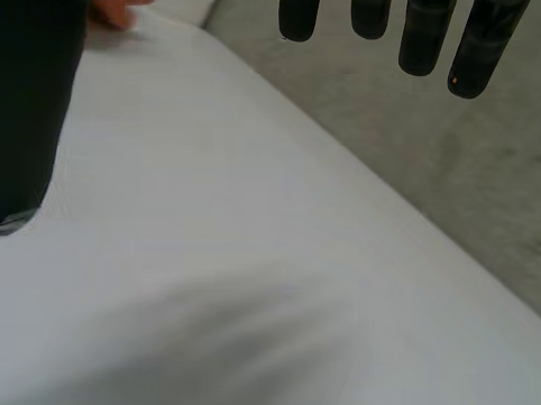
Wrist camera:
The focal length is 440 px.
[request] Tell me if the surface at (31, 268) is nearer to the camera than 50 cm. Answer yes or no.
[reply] Yes.
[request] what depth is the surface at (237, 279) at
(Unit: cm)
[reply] Around 30 cm.
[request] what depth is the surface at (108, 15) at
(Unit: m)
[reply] Around 0.59 m.
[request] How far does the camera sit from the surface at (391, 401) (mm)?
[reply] Around 284 mm.
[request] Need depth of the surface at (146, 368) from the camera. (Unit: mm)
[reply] Around 213 mm.
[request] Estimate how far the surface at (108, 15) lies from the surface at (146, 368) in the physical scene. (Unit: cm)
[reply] Around 53 cm.
